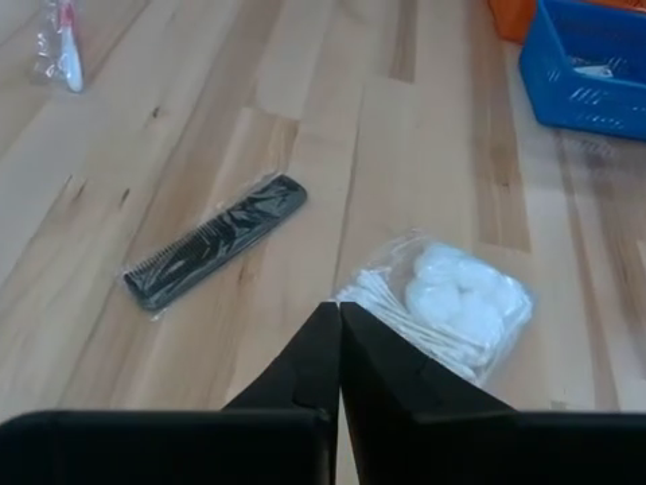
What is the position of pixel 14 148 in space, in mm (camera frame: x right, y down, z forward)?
(-199, -60, 271)

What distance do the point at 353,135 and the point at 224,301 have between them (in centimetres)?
16.8

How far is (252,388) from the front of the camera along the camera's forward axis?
2.48 inches

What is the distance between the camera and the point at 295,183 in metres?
0.30

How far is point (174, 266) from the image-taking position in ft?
0.81

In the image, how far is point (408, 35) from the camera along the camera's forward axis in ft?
1.41

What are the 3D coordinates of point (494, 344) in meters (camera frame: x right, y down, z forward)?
(0.094, 0.056, 0.242)

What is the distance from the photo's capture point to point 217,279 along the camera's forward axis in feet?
0.82

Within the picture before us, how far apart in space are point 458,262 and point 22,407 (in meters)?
0.24

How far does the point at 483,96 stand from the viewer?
39.8 centimetres

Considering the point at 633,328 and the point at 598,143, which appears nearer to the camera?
the point at 633,328

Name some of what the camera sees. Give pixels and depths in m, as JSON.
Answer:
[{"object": "black comb", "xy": [216, 243], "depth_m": 0.260}]

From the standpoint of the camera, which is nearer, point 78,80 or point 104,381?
point 104,381

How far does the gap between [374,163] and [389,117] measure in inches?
2.17

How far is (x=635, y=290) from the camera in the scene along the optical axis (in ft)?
1.01

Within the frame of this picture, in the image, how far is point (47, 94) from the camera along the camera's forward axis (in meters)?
0.30

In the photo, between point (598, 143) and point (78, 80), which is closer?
point (78, 80)

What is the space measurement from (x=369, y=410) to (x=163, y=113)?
0.964 feet
